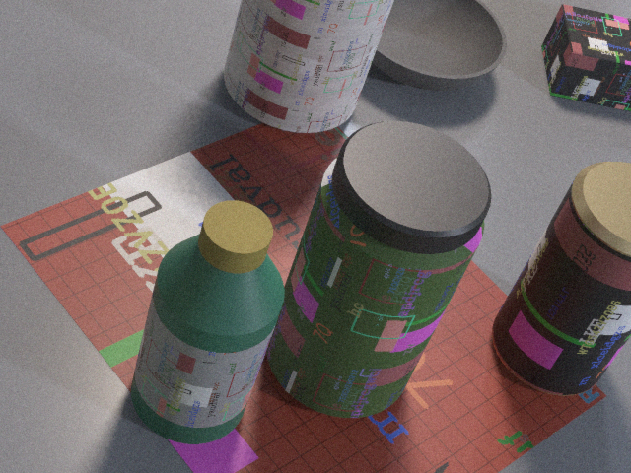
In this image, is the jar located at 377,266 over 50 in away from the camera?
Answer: No.
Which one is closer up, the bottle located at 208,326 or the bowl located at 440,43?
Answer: The bottle.
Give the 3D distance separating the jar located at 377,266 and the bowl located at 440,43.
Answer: About 13.8 in.
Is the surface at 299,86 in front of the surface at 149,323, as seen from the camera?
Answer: No.
